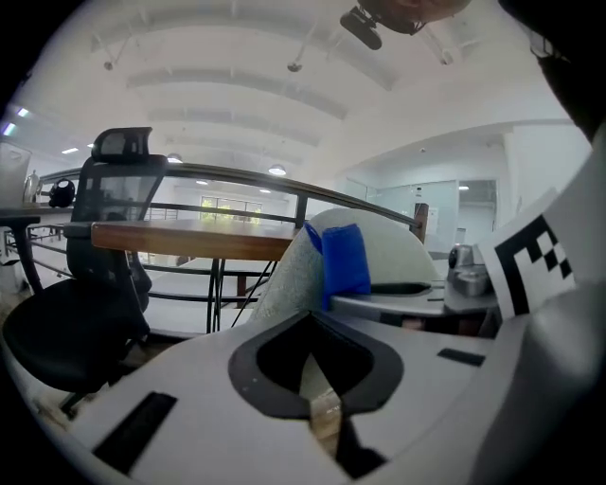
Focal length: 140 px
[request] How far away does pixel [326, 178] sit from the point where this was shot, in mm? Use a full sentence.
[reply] The distance between the lens and pixel [326, 178] is 3625 mm.
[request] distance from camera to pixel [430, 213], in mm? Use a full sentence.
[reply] In this image, the depth of pixel [430, 213] is roughly 2750 mm.
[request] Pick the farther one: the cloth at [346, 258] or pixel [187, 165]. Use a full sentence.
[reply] Seen from the camera, of the cloth at [346, 258] and pixel [187, 165] the further one is pixel [187, 165].
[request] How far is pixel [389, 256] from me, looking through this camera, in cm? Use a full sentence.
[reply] From the viewpoint of this photo, pixel [389, 256] is 19.6 cm away.
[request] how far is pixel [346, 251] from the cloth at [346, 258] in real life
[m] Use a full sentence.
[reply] The 3D distance between the cloth at [346, 258] and pixel [346, 251] comes to 0.006 m.
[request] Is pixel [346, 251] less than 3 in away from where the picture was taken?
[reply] nope
